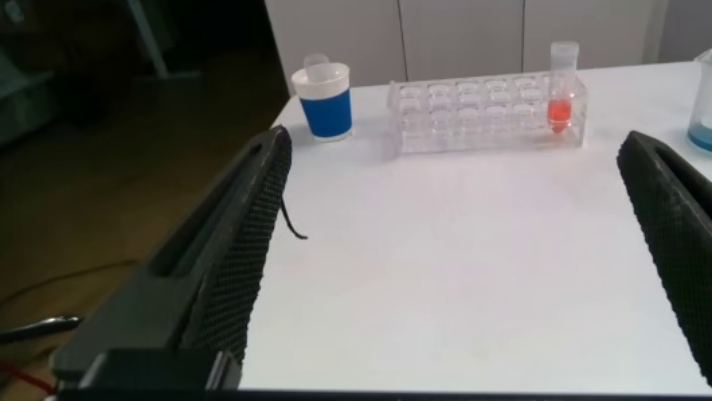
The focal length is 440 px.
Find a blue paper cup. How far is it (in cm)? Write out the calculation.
Location: (324, 97)
Opposite edges: (302, 103), (349, 101)
Size in the image = √((349 − 302)² + (103 − 101)²) = 47 px
Actual size ≈ 6.2 cm
Depth = focal length × actual size ÷ size in the image = 440 × 6.2 ÷ 47 = 58.0 cm
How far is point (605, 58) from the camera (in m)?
1.24
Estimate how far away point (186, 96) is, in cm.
295.0
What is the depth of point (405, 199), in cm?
48.1
